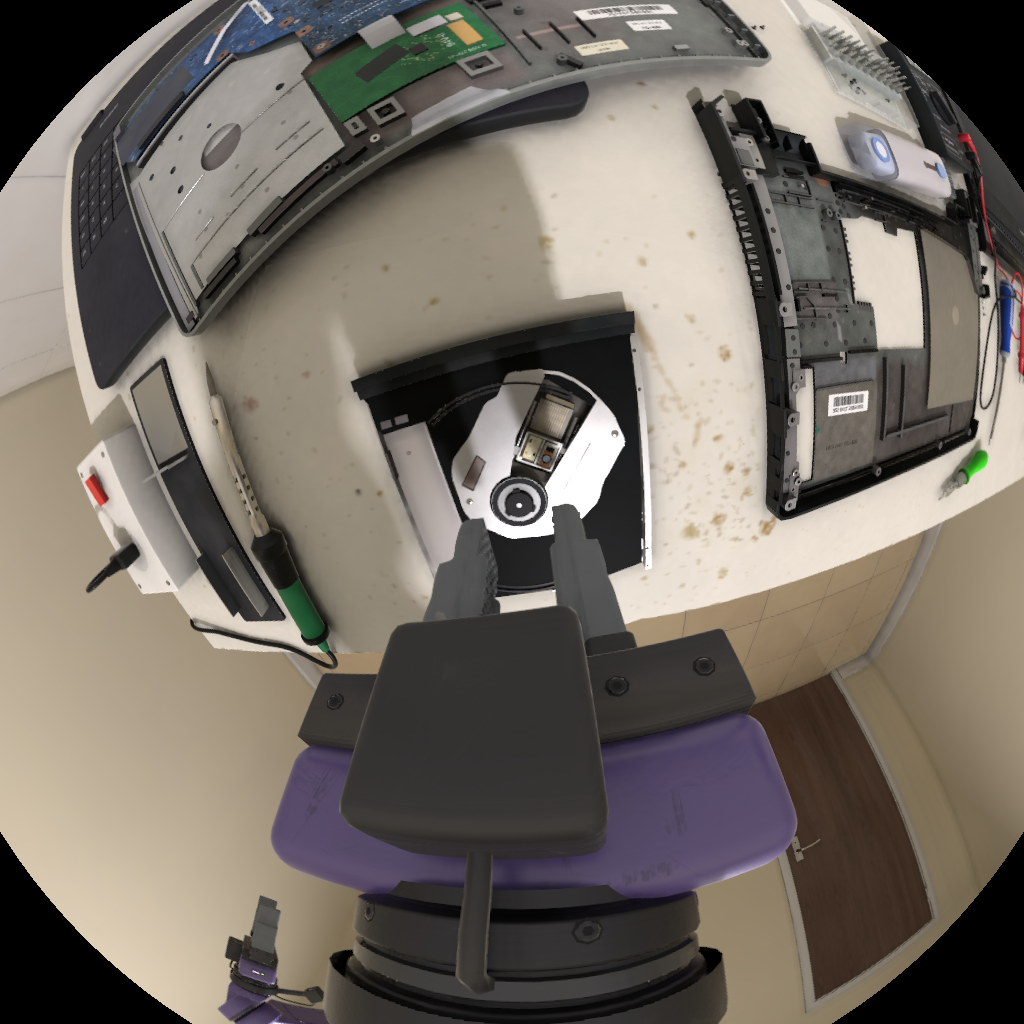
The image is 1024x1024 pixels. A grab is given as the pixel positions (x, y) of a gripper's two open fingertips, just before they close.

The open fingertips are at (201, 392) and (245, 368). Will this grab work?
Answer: No

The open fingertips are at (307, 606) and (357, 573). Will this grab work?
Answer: No

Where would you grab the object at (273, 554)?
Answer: [[246, 518], [285, 514]]

